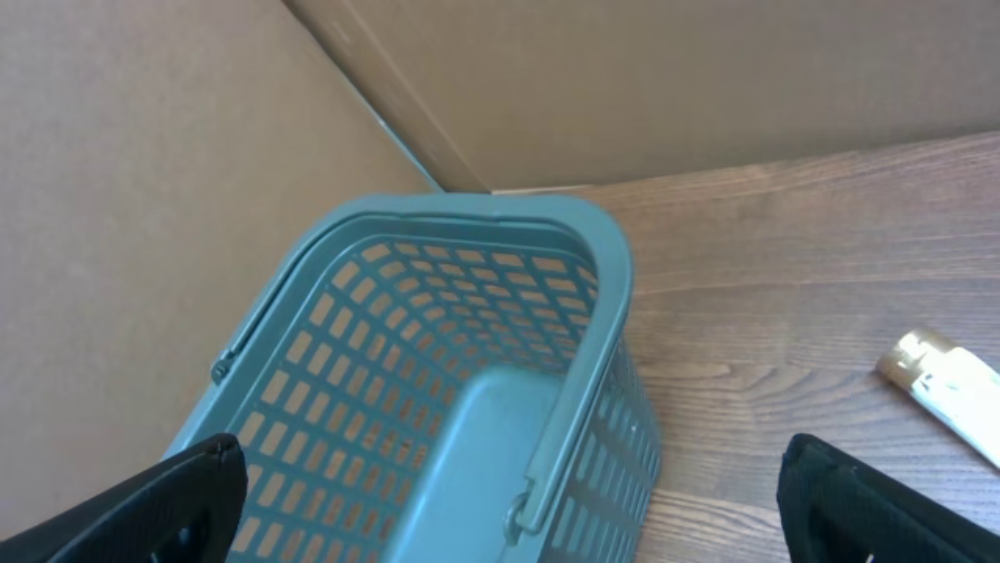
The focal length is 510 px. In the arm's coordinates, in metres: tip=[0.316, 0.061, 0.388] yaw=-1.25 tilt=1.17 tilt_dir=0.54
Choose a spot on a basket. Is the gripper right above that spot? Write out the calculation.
Basket: pixel (425, 393)
Going straight down, the gripper lands: below the picture
Gap right in the picture ≈ -0.245 m
Gap up in the picture ≈ 0.198 m
Picture right, in the arm's axes = (cos(yaw), sin(yaw)) = (cos(-1.25), sin(-1.25)) = (0.315, -0.949)
Picture up, in the arm's axes = (-sin(yaw), cos(yaw)) = (0.949, 0.315)
Move = gap right × picture right + gap up × picture up = -0.245 × (0.315, -0.949) + 0.198 × (0.949, 0.315) = (0.111, 0.295) m
Goal = tip + move = (0.316, 0.061) + (0.111, 0.295) = (0.427, 0.356) m
Length of the move = √(0.111² + 0.295²) = 0.315 m
Lined up (within 0.02 m)? 0.315 ≥ 0.02, so no
